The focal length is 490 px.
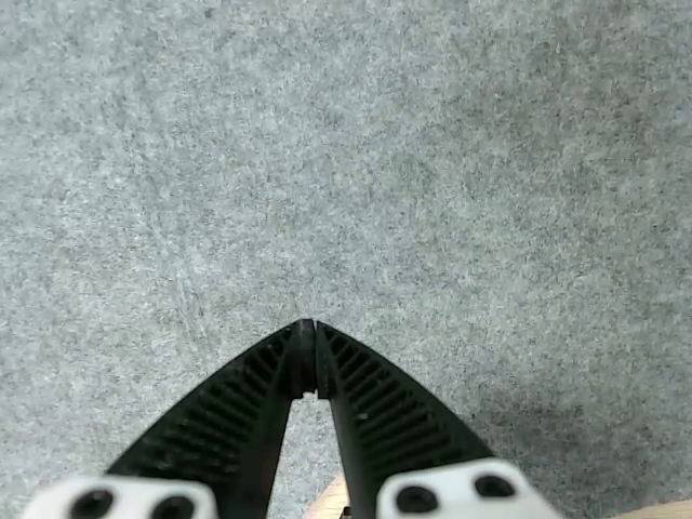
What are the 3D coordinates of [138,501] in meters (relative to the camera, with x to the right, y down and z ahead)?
(-0.028, 0.035, 0.071)

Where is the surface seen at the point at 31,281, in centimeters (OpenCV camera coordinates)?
(-15.0, 1.4, 24.7)

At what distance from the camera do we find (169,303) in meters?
0.242

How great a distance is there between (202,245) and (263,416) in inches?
6.01

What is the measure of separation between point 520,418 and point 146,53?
0.242 meters

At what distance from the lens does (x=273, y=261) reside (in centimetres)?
23.5

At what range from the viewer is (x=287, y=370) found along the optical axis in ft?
0.380

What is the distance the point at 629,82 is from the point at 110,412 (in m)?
0.288

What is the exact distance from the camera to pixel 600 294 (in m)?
0.222

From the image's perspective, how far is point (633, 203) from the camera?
0.215 metres

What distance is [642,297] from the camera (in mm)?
220

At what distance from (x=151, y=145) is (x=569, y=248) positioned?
7.72 inches

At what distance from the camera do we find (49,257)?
244mm

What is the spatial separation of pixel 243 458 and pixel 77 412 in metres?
0.212

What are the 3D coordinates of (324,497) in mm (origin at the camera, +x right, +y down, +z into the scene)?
(-4, 122, 247)

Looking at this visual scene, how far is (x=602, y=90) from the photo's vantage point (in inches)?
8.26

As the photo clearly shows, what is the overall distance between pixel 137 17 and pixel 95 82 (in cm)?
3.5

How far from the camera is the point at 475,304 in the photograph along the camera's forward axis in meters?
0.229
